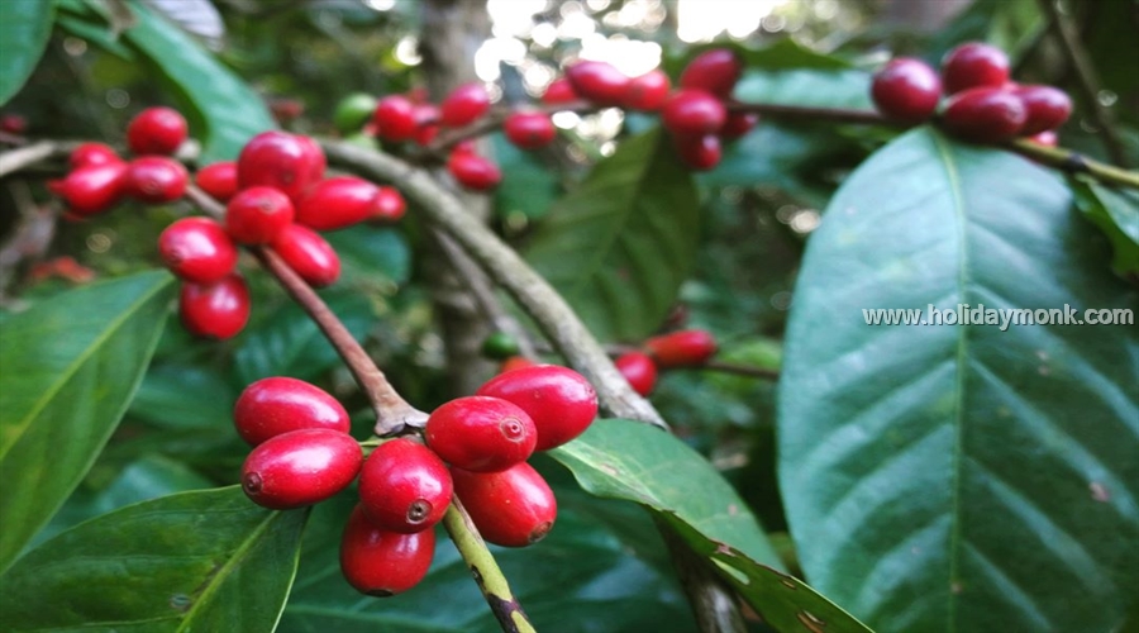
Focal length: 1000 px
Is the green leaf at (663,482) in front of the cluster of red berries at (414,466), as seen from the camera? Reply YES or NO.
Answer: NO
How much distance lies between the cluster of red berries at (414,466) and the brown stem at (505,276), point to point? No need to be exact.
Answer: 7 centimeters
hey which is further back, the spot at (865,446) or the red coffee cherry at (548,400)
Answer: The spot at (865,446)
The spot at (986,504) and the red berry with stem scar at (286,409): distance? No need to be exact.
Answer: 11 centimeters
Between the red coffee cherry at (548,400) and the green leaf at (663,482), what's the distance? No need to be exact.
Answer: 3 centimeters
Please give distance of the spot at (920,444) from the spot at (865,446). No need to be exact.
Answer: 1 centimeter
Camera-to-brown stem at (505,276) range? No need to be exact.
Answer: 18 centimeters
